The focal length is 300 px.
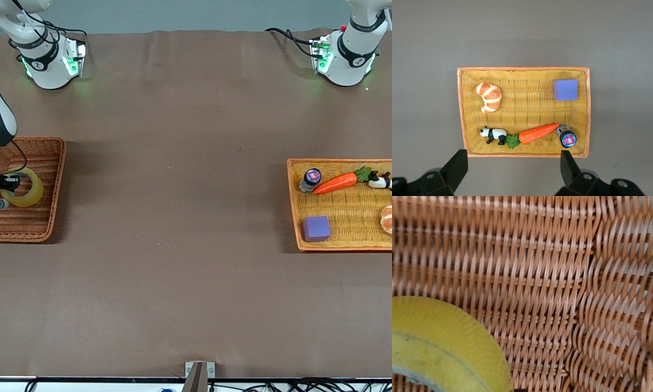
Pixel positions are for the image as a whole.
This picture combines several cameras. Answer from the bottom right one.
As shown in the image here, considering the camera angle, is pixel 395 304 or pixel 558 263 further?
pixel 558 263

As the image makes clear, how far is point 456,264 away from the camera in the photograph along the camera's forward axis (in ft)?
0.646

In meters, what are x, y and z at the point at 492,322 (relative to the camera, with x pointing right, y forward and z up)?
(-0.021, 0.211, -0.020)

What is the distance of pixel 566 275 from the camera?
208mm

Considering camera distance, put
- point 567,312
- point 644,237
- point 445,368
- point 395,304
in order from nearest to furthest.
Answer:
1. point 445,368
2. point 395,304
3. point 644,237
4. point 567,312

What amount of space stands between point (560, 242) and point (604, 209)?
34mm

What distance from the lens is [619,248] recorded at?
18.4cm

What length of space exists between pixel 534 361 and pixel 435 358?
0.120 m

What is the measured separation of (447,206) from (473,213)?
16 mm

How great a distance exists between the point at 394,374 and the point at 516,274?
4.61 inches

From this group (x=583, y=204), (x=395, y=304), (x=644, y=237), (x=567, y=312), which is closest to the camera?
(x=395, y=304)

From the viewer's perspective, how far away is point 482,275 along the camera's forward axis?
20.1cm

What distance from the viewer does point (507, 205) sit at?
19.0cm

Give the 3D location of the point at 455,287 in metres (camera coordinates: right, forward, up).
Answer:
(-0.046, 0.202, 0.004)

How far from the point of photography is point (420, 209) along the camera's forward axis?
18.5cm

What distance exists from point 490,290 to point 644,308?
9.9 centimetres

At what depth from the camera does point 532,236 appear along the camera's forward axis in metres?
0.197

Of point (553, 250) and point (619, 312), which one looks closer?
point (619, 312)

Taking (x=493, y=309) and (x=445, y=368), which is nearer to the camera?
(x=445, y=368)

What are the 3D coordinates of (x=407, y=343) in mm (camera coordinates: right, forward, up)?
(-44, 112, -19)

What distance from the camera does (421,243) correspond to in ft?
0.628

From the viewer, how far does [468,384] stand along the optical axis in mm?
117
